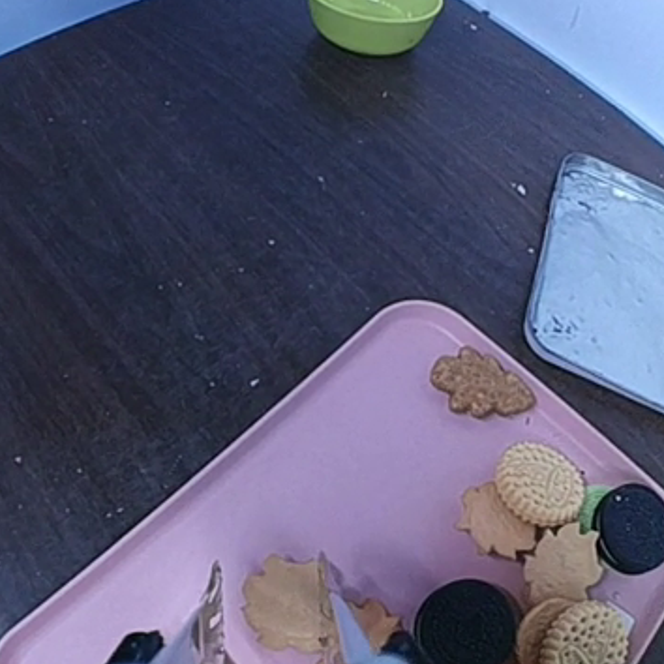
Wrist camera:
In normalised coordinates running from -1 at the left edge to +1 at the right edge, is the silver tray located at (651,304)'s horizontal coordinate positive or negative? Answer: Positive.
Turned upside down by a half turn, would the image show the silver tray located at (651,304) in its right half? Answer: No.
